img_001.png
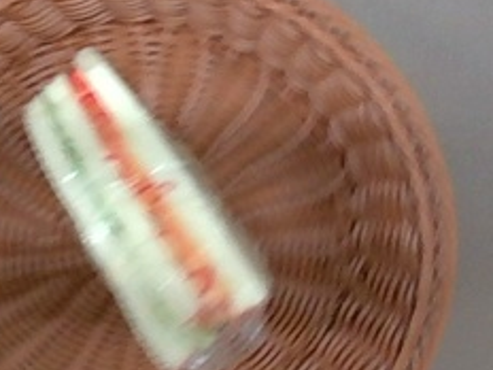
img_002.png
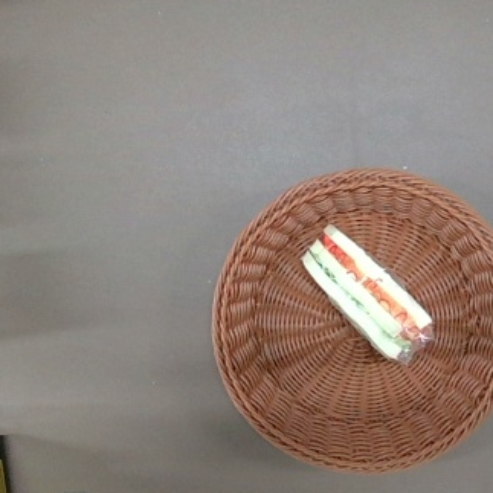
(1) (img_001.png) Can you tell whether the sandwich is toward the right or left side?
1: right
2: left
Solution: 2
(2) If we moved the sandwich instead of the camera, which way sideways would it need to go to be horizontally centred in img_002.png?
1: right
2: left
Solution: 2
